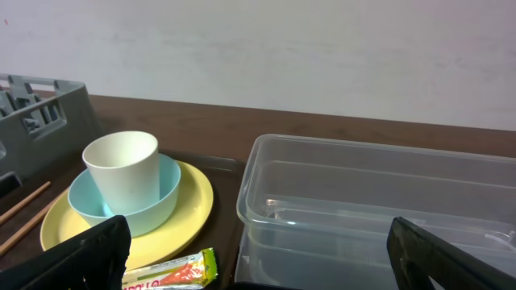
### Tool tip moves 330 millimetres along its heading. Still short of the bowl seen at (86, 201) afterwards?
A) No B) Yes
A

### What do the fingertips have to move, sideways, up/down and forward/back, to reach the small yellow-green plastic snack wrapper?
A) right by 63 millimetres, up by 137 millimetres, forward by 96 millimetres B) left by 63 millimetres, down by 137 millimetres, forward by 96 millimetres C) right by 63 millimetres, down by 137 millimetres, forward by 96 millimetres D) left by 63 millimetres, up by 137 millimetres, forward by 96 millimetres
B

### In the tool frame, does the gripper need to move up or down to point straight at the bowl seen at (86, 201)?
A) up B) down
B

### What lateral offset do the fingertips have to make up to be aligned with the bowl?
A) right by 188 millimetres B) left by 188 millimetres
B

